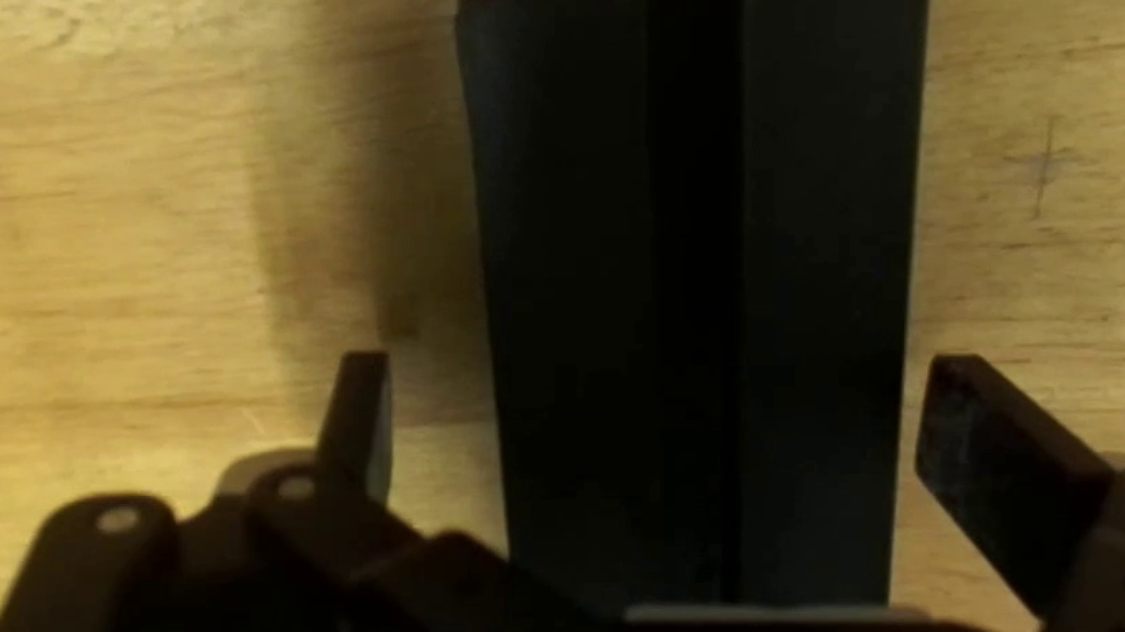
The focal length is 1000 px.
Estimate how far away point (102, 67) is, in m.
0.170
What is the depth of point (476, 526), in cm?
20.1
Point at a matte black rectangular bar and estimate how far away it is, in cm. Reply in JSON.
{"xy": [833, 11], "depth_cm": 13.5}
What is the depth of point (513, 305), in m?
0.158
